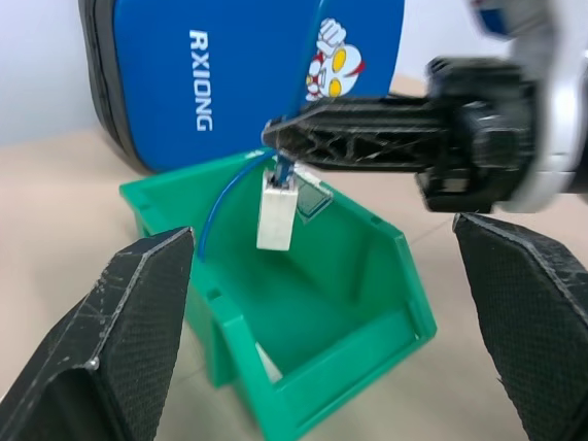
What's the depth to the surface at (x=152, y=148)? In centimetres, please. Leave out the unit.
39.8
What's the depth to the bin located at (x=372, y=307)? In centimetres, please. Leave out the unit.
25.1
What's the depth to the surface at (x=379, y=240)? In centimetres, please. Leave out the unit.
23.0
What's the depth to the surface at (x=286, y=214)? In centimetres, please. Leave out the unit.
22.9
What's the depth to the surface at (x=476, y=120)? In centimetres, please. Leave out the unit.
14.7
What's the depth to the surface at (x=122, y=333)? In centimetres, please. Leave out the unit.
6.1
